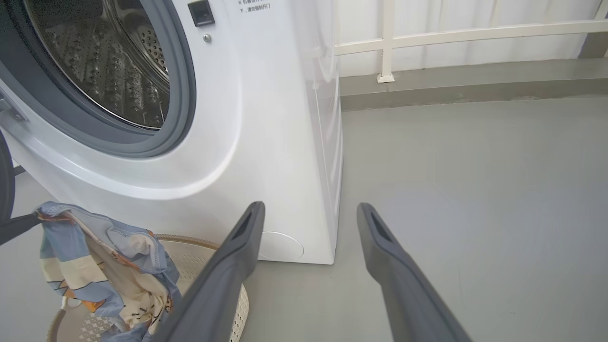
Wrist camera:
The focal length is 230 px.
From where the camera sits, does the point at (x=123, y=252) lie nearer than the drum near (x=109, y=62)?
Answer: yes
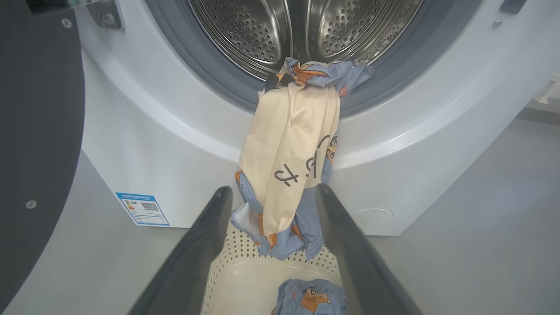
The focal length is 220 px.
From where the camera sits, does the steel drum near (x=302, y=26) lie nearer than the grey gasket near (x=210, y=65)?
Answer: no
